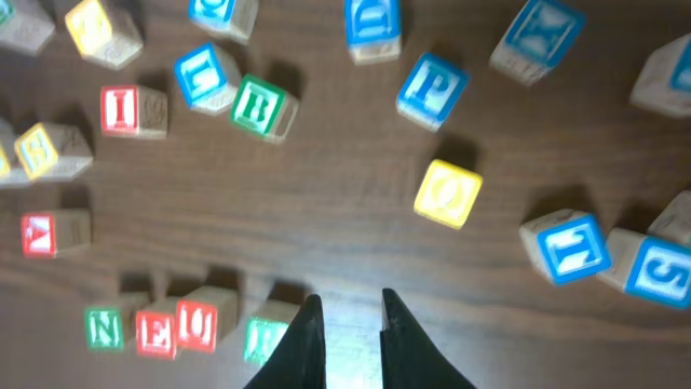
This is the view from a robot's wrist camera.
Relative to where the gripper currently aims, the red-faced cube at [133, 104] lies 14.1 cm left and 2.8 cm up.
To center on the yellow cube at [447, 195], the arm must translate right.
Only counting the approach direction, the yellow cube at [447, 195] is forward of the fingertip plane by 10.9 cm.
